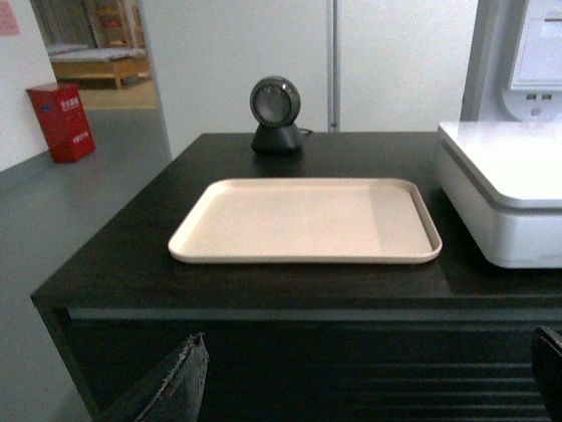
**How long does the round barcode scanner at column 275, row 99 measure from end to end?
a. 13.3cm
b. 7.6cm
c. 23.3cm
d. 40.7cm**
a

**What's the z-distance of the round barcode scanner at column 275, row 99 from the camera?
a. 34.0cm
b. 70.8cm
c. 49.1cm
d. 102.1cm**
b

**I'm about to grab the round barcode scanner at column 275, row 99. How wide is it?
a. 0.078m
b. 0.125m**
a

